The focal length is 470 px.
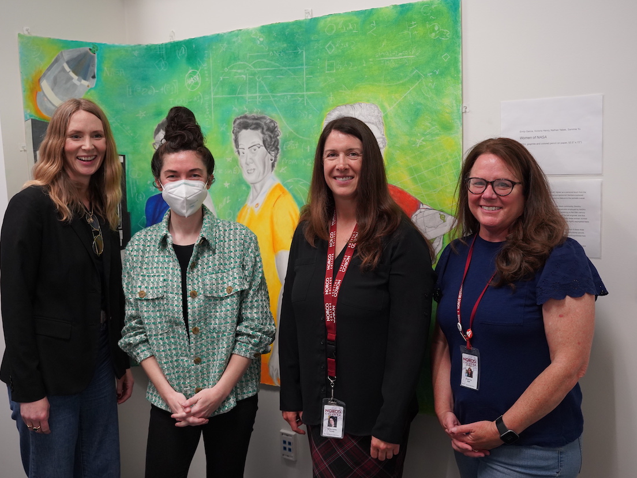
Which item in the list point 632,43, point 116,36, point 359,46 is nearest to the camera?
point 632,43

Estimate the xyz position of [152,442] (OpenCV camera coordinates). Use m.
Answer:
(-0.63, 0.77, 1.78)

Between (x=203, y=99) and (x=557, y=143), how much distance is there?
66.1 inches

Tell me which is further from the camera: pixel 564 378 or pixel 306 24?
pixel 306 24

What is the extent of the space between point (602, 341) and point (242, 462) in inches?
58.2

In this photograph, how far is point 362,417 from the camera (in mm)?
1626

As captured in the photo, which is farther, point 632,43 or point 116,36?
point 116,36

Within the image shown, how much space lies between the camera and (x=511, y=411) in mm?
1448

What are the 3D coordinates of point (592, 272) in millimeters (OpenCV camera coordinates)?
(879, 107, 1537)

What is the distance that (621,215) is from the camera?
1.79 metres

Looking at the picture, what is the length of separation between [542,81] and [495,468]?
4.65ft

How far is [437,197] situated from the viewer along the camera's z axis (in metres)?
2.02

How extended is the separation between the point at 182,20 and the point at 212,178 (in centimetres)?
115

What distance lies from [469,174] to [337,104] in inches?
31.0

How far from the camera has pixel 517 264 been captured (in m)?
1.46

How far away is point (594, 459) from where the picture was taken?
189cm

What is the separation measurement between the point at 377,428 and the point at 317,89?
147 centimetres

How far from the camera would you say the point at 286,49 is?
2.24 meters

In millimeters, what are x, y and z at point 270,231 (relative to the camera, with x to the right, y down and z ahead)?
(-240, -39, 2377)

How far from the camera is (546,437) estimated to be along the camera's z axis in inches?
57.6

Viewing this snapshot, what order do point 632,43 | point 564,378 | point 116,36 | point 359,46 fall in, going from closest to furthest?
point 564,378, point 632,43, point 359,46, point 116,36

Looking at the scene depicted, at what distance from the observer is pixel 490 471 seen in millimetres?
1546

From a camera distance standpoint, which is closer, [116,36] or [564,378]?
[564,378]
